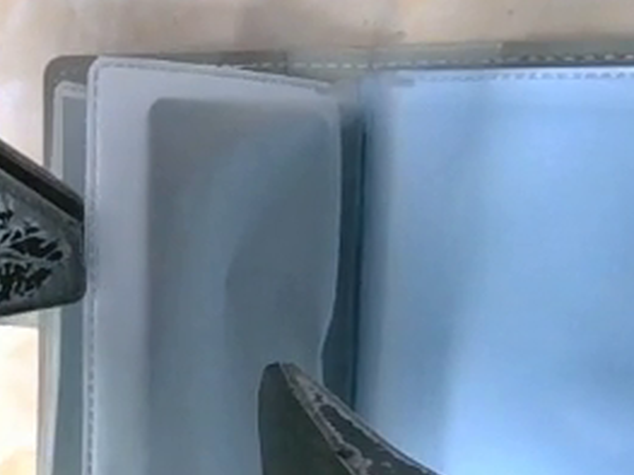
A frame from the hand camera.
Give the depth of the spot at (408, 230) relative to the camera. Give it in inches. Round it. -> It's roughly 7 inches from the lens.
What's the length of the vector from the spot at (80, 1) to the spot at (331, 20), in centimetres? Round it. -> I get 7 centimetres.
